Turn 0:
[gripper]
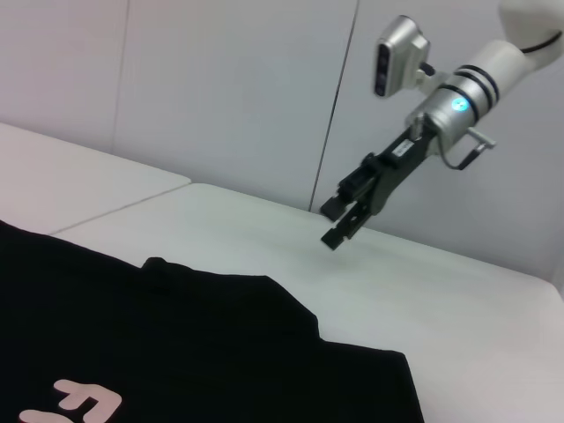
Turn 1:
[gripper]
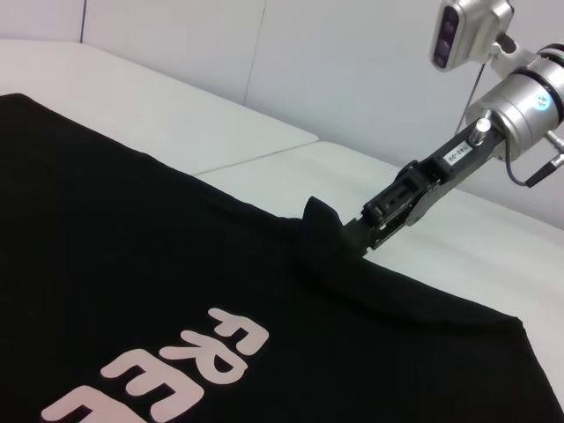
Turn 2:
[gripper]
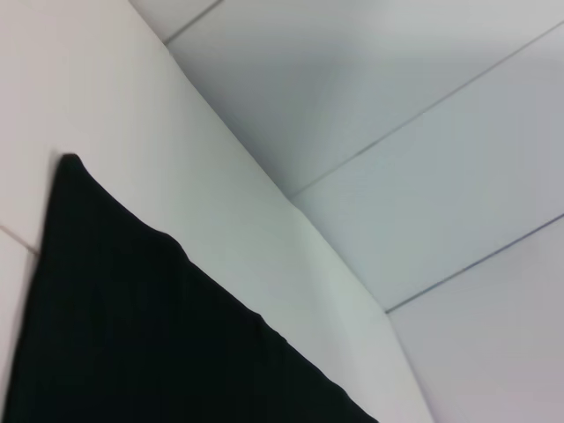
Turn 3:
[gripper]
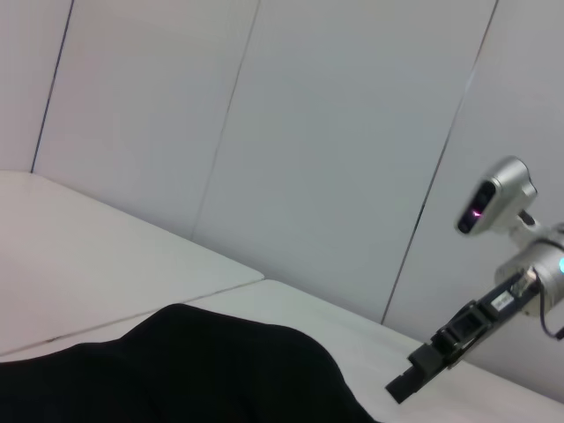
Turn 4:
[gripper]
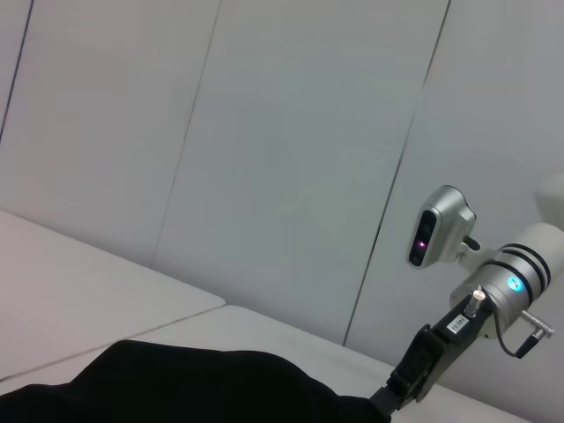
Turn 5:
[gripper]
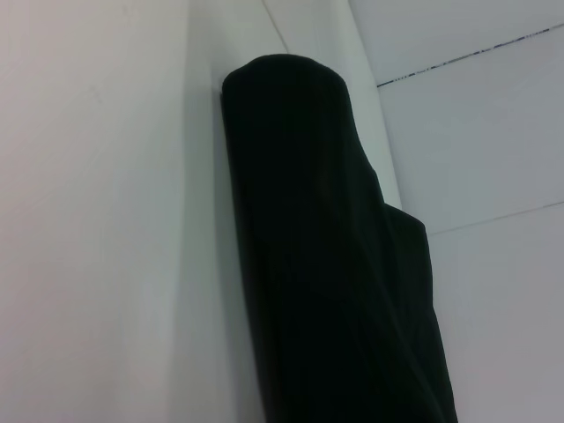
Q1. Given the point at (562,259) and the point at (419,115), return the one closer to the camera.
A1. The point at (562,259).

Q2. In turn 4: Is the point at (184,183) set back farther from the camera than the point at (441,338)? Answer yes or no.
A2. Yes.

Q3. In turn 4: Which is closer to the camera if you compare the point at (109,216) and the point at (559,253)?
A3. The point at (559,253).

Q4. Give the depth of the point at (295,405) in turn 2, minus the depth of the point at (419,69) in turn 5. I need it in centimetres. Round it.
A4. -66 centimeters.

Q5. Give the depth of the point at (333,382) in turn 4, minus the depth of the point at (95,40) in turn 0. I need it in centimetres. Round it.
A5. -23 centimeters.

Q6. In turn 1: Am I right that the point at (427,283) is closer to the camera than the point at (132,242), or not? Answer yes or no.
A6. No.

